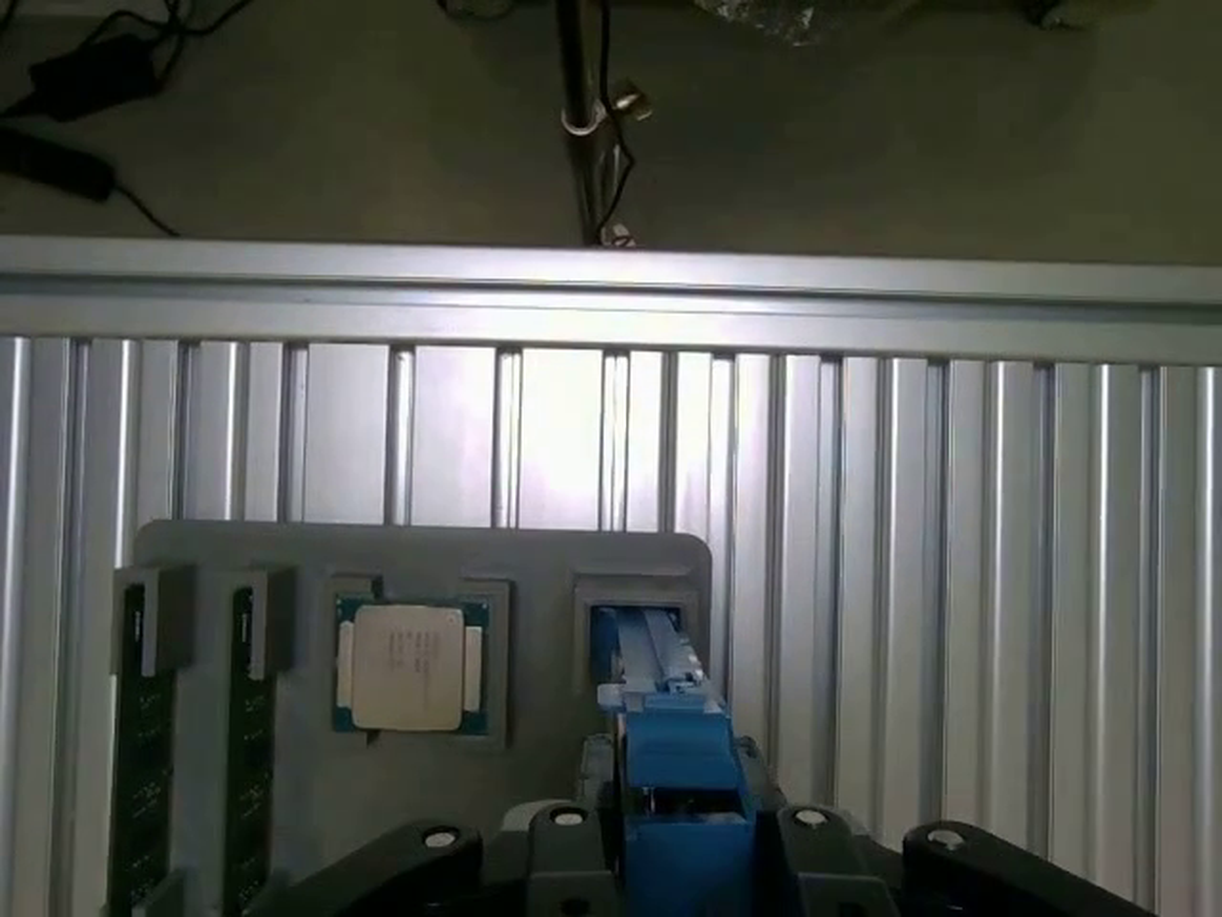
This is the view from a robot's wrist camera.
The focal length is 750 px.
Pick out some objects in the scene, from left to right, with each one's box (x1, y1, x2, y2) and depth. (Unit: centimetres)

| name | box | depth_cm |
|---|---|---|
| black power adapter | [0, 126, 179, 237] | 109.8 |
| black power adapter | [6, 34, 160, 122] | 110.0 |
| green RAM module | [107, 585, 176, 917] | 24.9 |
| gray plastic tray | [136, 522, 710, 913] | 26.2 |
| green RAM module | [221, 588, 275, 917] | 24.9 |

